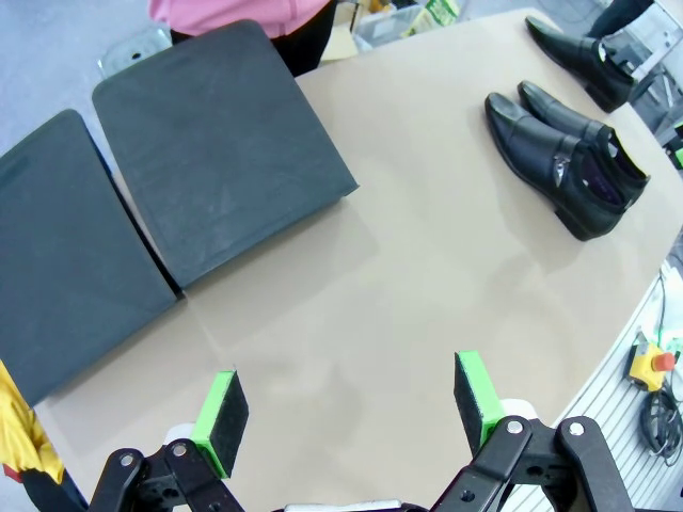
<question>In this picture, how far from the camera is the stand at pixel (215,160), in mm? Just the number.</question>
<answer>371</answer>
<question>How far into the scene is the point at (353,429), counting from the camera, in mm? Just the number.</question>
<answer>396</answer>
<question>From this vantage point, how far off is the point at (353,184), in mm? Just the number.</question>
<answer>411</answer>
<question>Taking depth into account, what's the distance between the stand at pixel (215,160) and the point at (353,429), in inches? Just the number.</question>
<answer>12.6</answer>
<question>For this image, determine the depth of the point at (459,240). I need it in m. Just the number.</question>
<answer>0.482</answer>
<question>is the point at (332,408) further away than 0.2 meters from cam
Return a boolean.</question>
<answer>True</answer>
